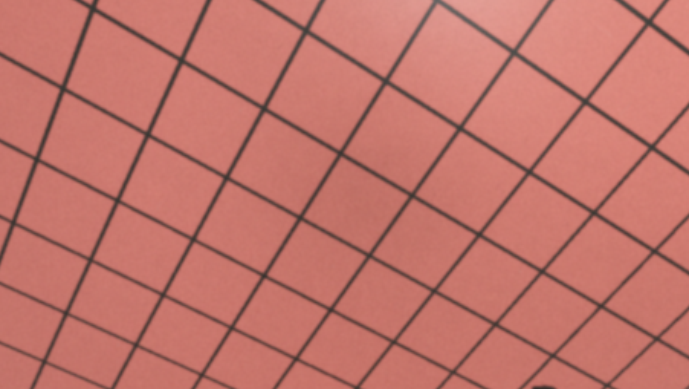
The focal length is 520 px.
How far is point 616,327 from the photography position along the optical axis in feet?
1.32

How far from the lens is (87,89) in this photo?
14.28 inches

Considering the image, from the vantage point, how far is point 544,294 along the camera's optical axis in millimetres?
395

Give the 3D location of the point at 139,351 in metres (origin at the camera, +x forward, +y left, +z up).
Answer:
(0.455, 0.171, -0.132)

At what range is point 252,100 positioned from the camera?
35.4 centimetres

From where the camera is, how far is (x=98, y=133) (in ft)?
1.23

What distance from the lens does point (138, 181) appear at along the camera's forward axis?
388mm

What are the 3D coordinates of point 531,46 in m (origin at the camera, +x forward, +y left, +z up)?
(0.320, -0.119, 0.094)

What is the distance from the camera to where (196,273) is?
417 mm

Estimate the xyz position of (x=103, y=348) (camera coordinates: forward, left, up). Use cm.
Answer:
(45.7, 20.1, -12.9)

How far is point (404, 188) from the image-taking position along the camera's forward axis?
370 mm

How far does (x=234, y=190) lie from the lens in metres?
0.38
